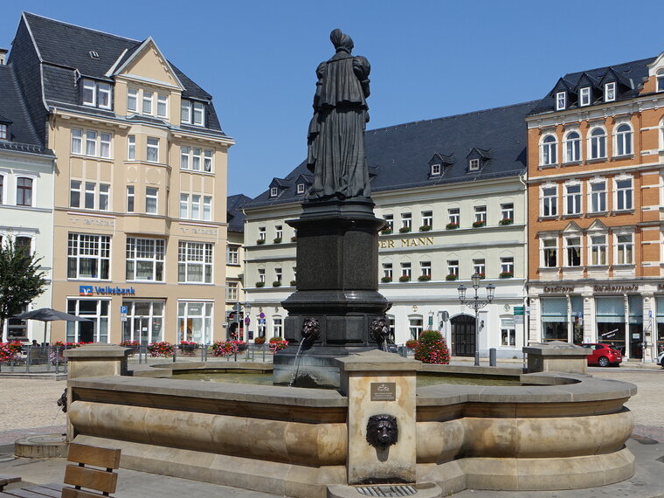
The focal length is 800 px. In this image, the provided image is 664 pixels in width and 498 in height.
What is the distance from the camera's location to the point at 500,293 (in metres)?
50.5

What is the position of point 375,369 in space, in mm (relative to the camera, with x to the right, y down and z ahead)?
(386, 1068, 7090)

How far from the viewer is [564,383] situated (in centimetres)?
1022

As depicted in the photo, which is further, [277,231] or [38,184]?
[277,231]

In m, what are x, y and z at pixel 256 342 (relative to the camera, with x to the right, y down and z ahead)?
(-5.26, 6.52, 56.26)

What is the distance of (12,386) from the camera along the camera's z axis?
2528 cm

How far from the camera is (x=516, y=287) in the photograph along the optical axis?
5018 cm

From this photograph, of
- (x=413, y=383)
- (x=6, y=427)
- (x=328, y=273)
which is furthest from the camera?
(x=6, y=427)

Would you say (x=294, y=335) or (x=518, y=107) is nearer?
(x=294, y=335)

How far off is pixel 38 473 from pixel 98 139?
1638 inches

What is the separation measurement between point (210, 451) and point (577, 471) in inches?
144

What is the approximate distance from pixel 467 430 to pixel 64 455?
478 cm

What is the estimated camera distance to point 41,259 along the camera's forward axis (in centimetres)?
4284

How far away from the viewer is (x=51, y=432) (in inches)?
537

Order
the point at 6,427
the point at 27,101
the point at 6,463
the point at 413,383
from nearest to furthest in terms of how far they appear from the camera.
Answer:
the point at 413,383 → the point at 6,463 → the point at 6,427 → the point at 27,101

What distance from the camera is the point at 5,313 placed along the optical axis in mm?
38184

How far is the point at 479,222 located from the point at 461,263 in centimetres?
290

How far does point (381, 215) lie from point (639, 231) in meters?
18.0

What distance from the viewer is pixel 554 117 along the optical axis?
49279 millimetres

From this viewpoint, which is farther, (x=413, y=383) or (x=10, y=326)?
(x=10, y=326)

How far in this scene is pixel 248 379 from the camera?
13292 mm

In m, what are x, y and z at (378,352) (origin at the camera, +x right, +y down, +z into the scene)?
(0.44, 0.98, 7.52)

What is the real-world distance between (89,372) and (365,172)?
4.58 meters
